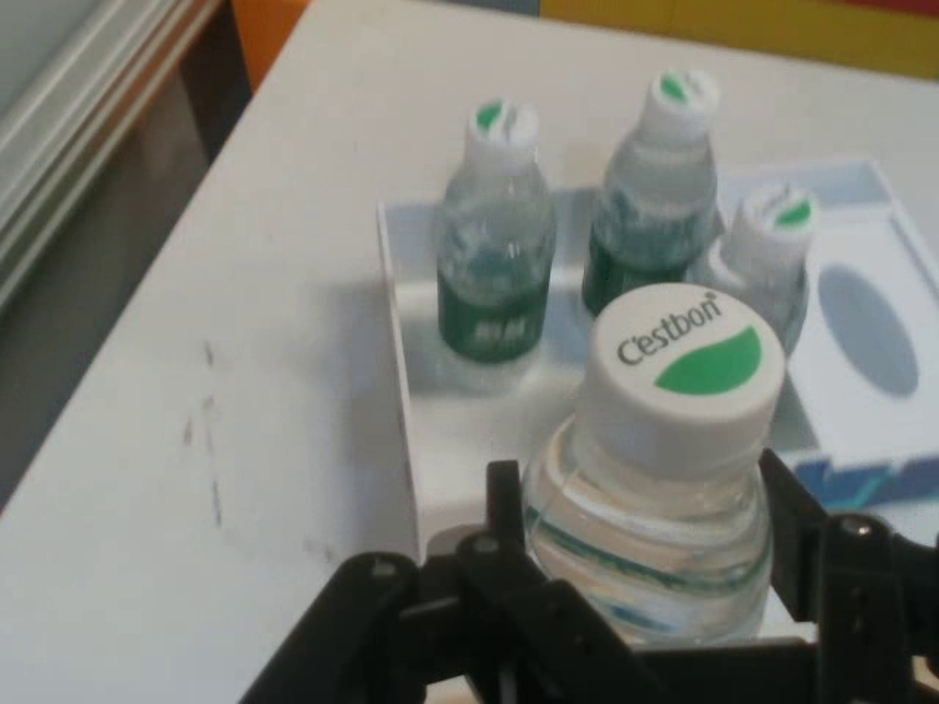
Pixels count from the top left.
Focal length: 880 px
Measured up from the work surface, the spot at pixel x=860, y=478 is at 5.2 centimetres.
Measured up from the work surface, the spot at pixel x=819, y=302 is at 7.0 centimetres.
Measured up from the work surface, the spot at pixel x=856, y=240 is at 7.1 centimetres.
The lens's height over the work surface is 42.5 centimetres.
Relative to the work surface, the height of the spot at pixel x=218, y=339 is 0.0 centimetres.
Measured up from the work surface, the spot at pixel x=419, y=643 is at 29.5 centimetres.
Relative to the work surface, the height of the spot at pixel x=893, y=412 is 7.0 centimetres.
